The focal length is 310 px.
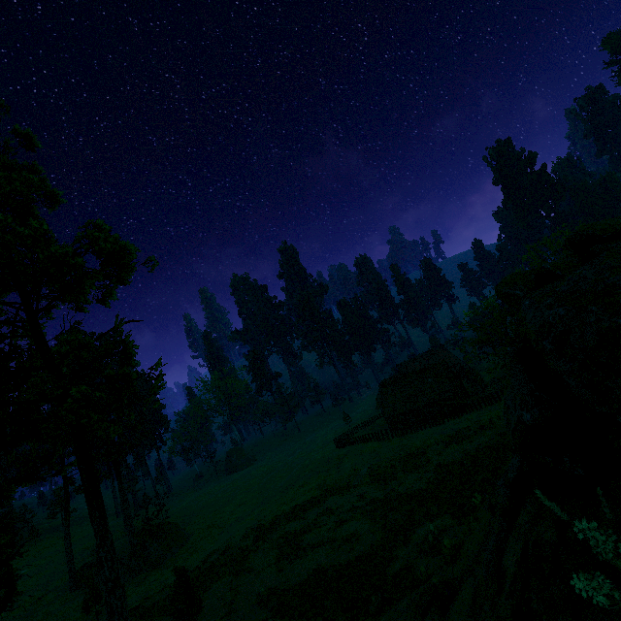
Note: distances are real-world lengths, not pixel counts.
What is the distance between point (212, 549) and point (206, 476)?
4890 centimetres

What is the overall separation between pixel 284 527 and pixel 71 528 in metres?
66.5

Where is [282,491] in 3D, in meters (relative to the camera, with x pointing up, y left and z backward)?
(-23.69, 3.62, -40.66)

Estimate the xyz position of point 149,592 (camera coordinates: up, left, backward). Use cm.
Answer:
(-2616, 1490, -2881)

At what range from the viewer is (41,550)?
5638 centimetres

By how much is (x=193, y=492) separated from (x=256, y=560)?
54134 millimetres

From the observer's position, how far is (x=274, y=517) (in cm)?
3275

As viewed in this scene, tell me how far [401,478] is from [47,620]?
39.0 metres

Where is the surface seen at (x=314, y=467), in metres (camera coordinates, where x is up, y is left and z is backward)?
(-21.24, -0.59, -42.09)

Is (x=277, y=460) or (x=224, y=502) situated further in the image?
(x=277, y=460)

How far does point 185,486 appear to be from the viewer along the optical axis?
74.6 meters

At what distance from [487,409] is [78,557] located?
213 ft

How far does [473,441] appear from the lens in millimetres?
29625

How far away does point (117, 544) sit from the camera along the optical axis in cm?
4916

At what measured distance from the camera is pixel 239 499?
47.6 m

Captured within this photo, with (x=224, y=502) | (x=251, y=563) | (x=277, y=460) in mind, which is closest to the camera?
(x=251, y=563)

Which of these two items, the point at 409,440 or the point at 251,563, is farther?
the point at 409,440

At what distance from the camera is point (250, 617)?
54.3 ft

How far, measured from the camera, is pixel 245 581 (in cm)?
2162

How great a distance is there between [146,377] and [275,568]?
6898 centimetres

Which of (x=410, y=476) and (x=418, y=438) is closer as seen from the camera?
(x=410, y=476)

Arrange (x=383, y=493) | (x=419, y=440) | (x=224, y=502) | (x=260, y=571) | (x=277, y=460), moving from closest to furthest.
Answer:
(x=260, y=571) → (x=383, y=493) → (x=419, y=440) → (x=224, y=502) → (x=277, y=460)

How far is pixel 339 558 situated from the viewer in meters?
18.8
